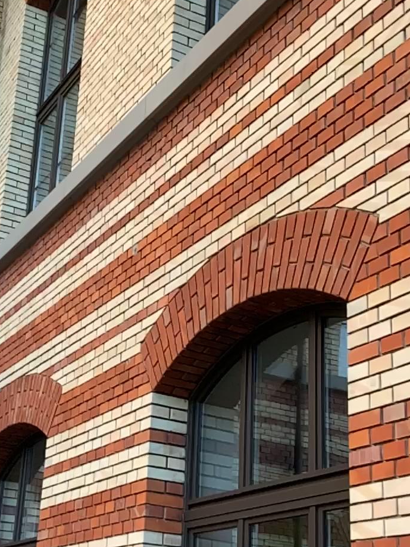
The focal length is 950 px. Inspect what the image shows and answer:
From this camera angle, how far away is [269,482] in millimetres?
4570

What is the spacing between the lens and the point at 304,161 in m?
4.65

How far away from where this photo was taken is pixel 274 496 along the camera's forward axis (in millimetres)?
4529

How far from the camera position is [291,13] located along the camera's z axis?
5.02 metres

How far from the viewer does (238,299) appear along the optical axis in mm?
4823

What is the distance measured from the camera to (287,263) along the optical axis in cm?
453

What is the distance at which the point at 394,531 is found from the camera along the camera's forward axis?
3.44 metres

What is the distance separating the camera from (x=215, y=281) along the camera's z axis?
16.2 feet

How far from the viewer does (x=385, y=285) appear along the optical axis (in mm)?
3836
